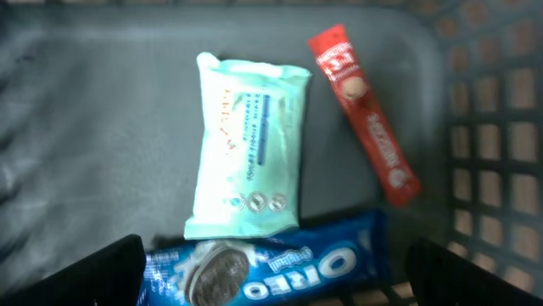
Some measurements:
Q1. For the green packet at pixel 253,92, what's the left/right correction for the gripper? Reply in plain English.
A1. Roughly 1.3 cm left.

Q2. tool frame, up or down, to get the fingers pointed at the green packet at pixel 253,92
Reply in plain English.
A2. To aim directly at the green packet at pixel 253,92, the end effector must shift, in its own frame, up.

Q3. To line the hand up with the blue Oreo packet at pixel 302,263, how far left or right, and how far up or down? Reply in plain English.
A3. Move 2.2 cm right and 8.7 cm down to align with the blue Oreo packet at pixel 302,263.

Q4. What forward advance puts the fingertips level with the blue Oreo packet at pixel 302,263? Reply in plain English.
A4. About 7.4 cm.

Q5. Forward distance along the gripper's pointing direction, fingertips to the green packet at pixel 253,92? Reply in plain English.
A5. 11.7 cm along the approach axis.

